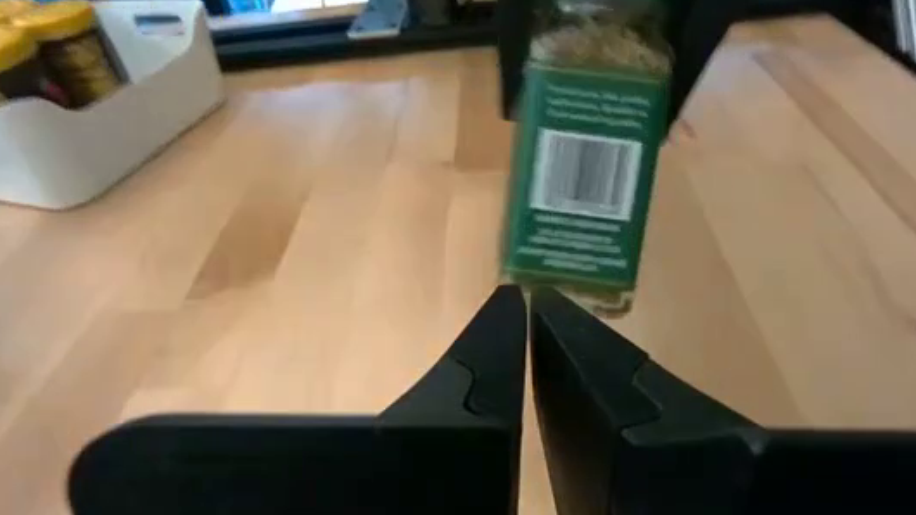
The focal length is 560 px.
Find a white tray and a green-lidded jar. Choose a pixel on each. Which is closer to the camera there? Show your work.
White tray: pixel (57, 154), depth ~ 36.0 cm
Green-lidded jar: pixel (595, 99), depth ~ 15.7 cm
Depths: 15.7 < 36.0
Closer to the camera: green-lidded jar
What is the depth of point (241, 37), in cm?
57.7
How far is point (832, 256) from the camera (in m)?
0.27
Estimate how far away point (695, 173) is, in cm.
33.1
